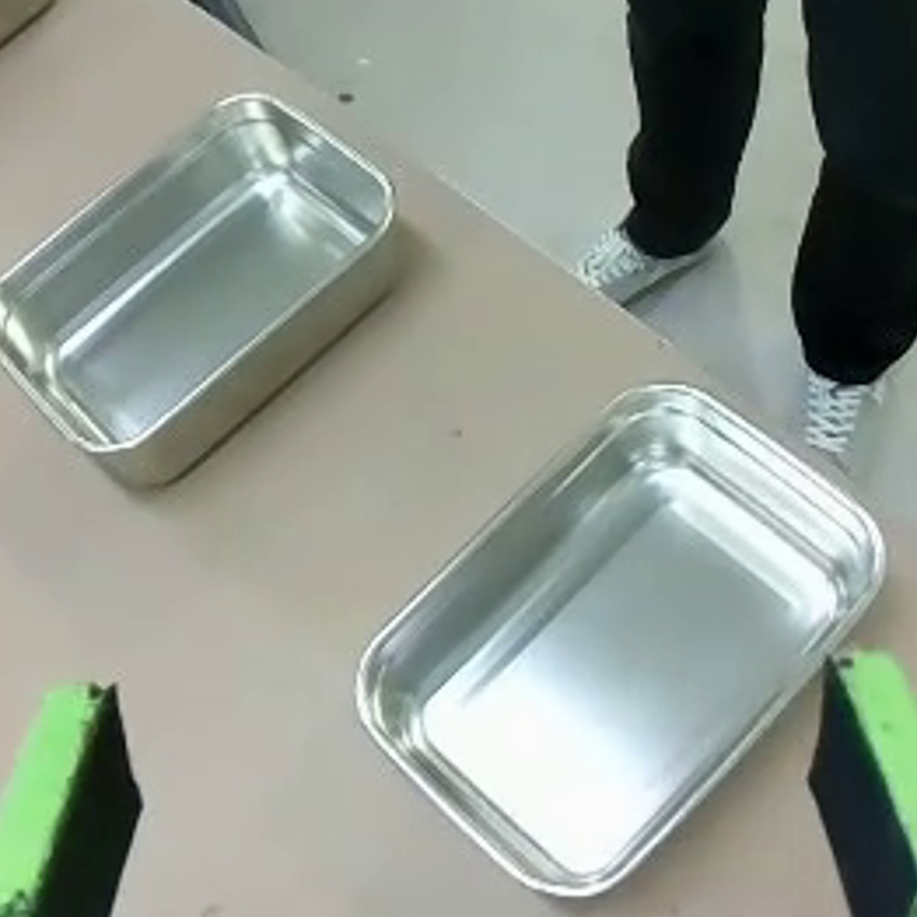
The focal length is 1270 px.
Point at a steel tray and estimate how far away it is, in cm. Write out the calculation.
Pixel: (628, 628)
Edge pixels: (447, 811), (796, 462)
Apparent size = √((796 - 447)² + (811 - 462)²) = 494 px
True size ≈ 18.9 cm
Distance from the camera = focal length · true size / apparent size = 1270 · 18.9 / 494 = 48.6 cm
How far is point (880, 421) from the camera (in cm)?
147.0
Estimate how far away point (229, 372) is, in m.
0.537
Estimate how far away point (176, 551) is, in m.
0.555
